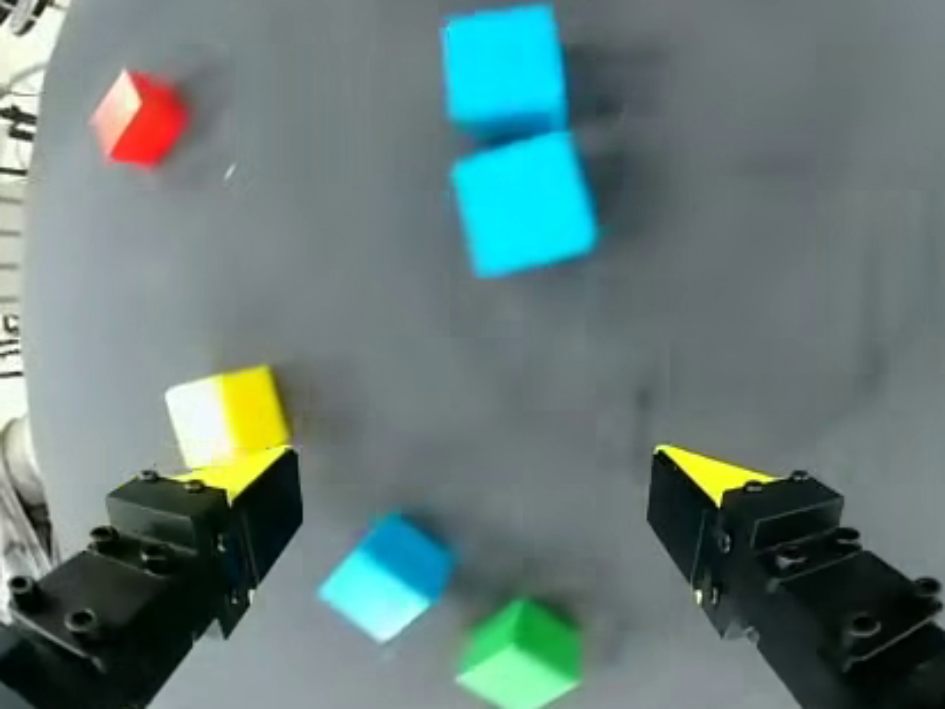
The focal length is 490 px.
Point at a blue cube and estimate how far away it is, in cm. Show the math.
Position in the image: (526, 207)
Endpoints: (461, 221), (588, 189)
Apparent size = sqrt((588 - 461)**2 + (221 - 189)**2) = 131 px
Real size ~ 3.3 cm
Distance = focal length * real size / apparent size = 490 * 3.3 / 131 = 12.3 cm
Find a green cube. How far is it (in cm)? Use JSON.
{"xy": [526, 657], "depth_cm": 12.1}
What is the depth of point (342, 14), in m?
0.163
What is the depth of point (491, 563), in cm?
15.3
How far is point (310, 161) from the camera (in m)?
0.165
